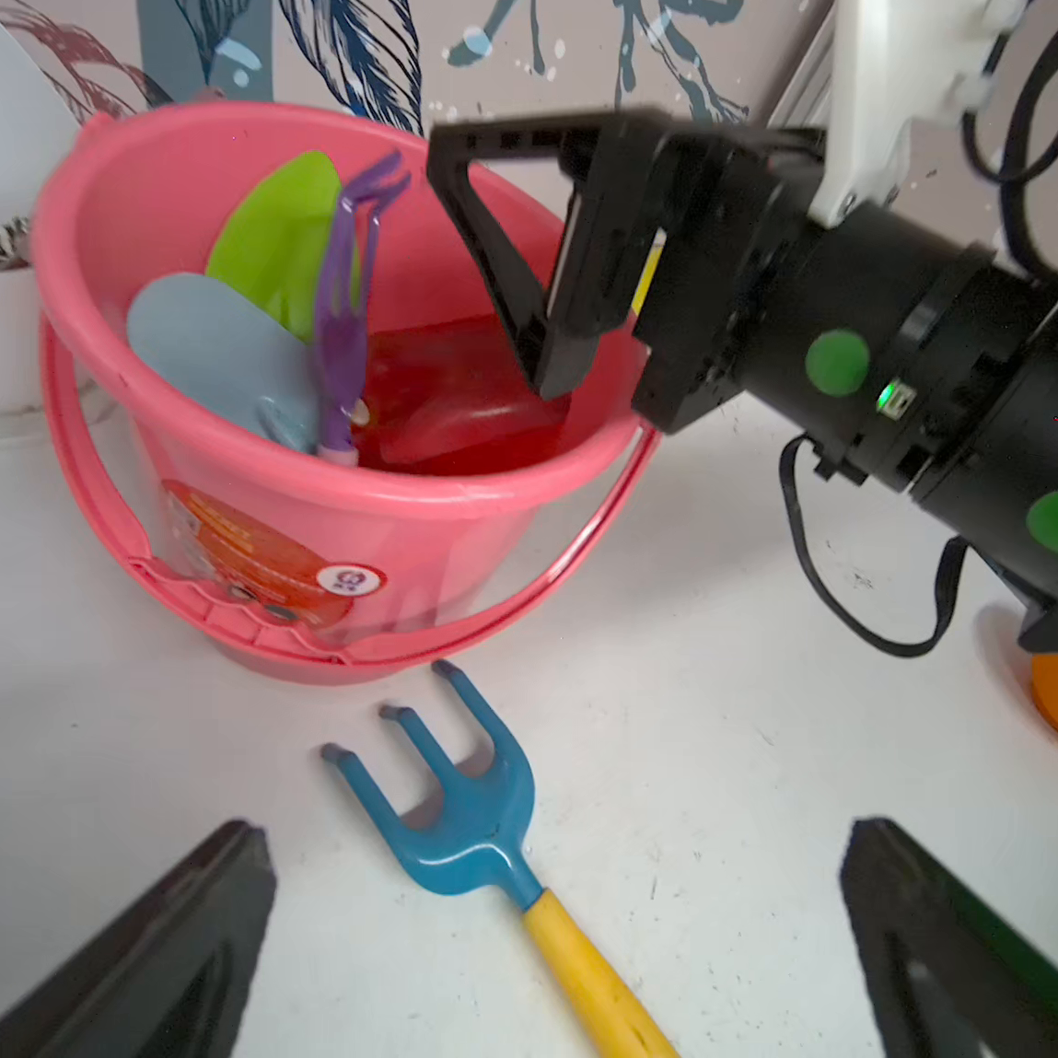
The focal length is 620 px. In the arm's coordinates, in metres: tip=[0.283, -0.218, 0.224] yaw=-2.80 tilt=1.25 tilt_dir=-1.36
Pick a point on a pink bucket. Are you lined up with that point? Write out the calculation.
Pink bucket: pixel (378, 549)
Going straight down, the gripper lands at: (358, 1012)
Error right in the image: about -0.035 m (measured parallel to the ground, though from here the point appears right of the landing spot)
Error up in the image: about 0.097 m
Image right, in the arm's axes = (cos(yaw), sin(yaw)) = (cos(-2.80), sin(-2.80)) = (-0.942, -0.335)
Image up, in the arm's axes = (-sin(yaw), cos(yaw)) = (0.335, -0.942)
Move = error right * image right + error up * image up = -0.035 * (-0.942, -0.335) + 0.097 * (0.335, -0.942) = (0.065, -0.080) m
New position = tip + move = (0.283, -0.218) + (0.065, -0.080) = (0.348, -0.298) m
Distance to move = sqrt(0.065^2 + (-0.080)^2) = 0.103 m
Lined up (within 0.02 m)? 0.103 >= 0.02, so no
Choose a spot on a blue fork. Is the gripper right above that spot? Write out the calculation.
Blue fork: pixel (458, 856)
Going straight down, the gripper lands at: (358, 1012)
Error right in the image: about 0.028 m
Error up in the image: about 0.048 m
Image right, in the arm's axes = (cos(yaw), sin(yaw)) = (cos(-2.80), sin(-2.80)) = (-0.942, -0.335)
Image up, in the arm's axes = (-sin(yaw), cos(yaw)) = (0.335, -0.942)
Move = error right * image right + error up * image up = 0.028 * (-0.942, -0.335) + 0.048 * (0.335, -0.942) = (-0.010, -0.055) m
New position = tip + move = (0.283, -0.218) + (-0.010, -0.055) = (0.273, -0.273) m
Distance to move = sqrt((-0.010)^2 + (-0.055)^2) = 0.056 m
Lined up (within 0.02 m)? 0.056 >= 0.02, so no
